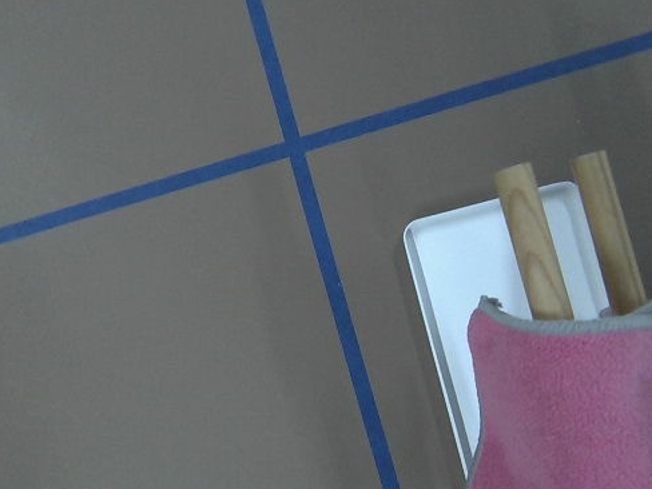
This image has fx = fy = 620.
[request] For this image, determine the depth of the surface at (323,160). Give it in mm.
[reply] 386 mm
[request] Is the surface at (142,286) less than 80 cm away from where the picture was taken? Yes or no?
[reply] yes
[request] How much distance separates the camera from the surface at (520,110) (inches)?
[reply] 15.0 in
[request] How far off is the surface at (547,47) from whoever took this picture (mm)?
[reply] 383 mm
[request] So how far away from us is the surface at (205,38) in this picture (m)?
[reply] 0.395 m
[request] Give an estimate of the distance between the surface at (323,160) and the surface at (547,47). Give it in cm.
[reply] 15.2 cm
